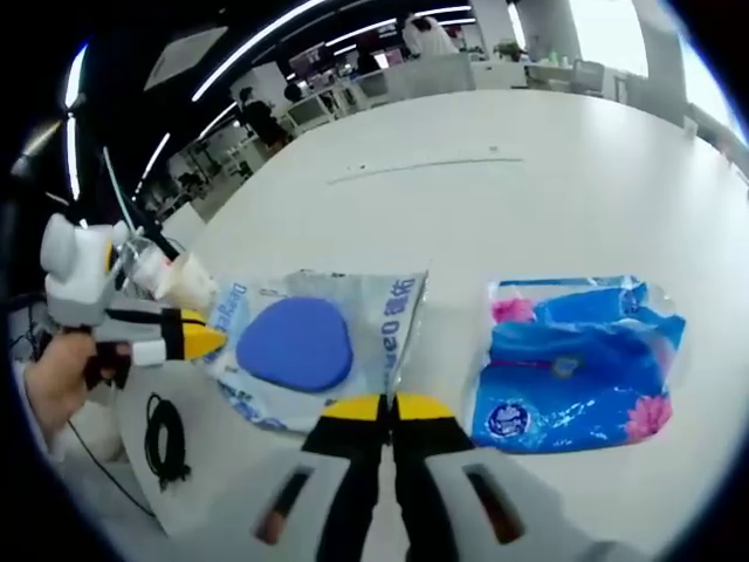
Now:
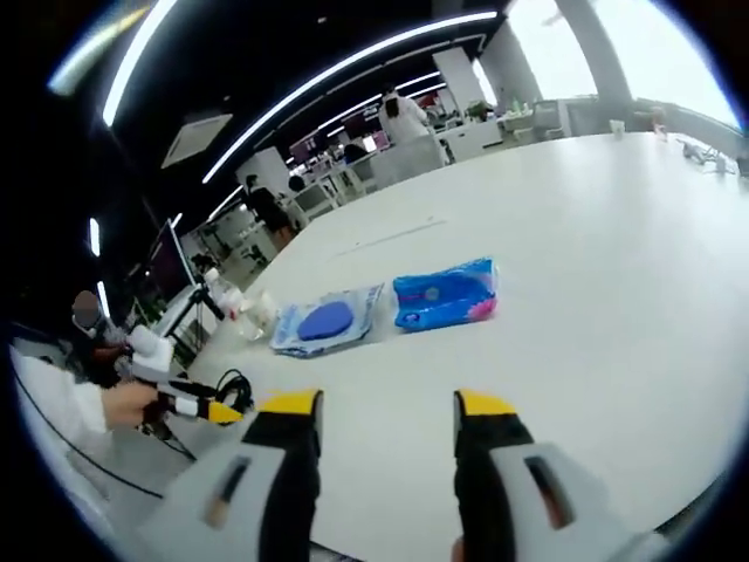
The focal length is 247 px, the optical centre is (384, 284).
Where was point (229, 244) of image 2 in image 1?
[218, 161]
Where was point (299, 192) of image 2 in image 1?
[294, 104]
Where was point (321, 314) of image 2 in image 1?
[284, 318]
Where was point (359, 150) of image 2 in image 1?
[369, 65]
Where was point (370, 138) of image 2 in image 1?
[382, 56]
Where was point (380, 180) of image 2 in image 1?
[394, 97]
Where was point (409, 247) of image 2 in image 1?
[463, 191]
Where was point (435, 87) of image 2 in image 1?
[461, 21]
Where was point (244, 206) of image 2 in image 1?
[237, 122]
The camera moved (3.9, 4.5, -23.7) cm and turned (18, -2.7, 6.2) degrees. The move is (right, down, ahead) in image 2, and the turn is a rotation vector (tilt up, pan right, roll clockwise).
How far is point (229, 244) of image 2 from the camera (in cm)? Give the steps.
Match in image 1: (218, 161)
Lens distortion: too large to triangulate
Estimated depth ~ 474.1 cm
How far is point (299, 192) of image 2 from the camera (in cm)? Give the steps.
Match in image 1: (294, 104)
Lens distortion: too large to triangulate
Estimated depth ~ 281.5 cm
